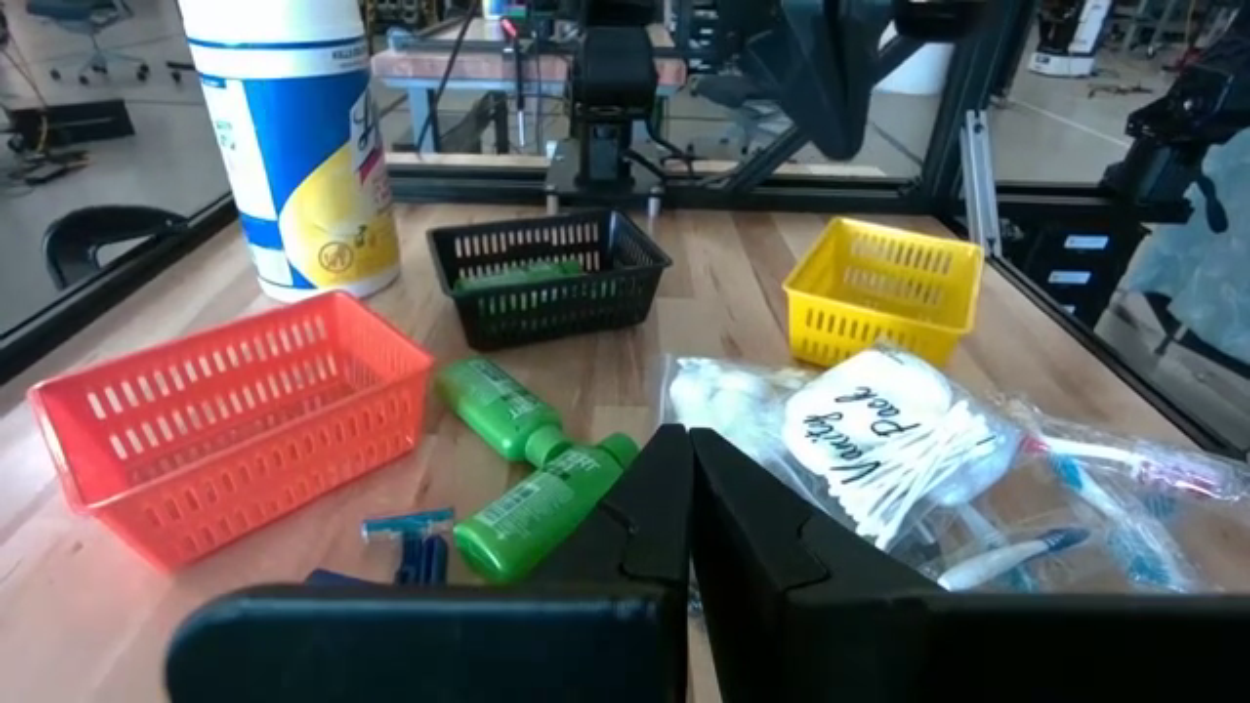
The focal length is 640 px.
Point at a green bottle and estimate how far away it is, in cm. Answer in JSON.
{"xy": [514, 420], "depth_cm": 34.2}
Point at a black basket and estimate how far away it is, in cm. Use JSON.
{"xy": [522, 313], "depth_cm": 43.1}
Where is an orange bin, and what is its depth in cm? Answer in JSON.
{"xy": [215, 428], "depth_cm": 35.7}
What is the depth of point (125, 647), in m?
0.249
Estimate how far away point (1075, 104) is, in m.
4.562
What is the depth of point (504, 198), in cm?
68.9
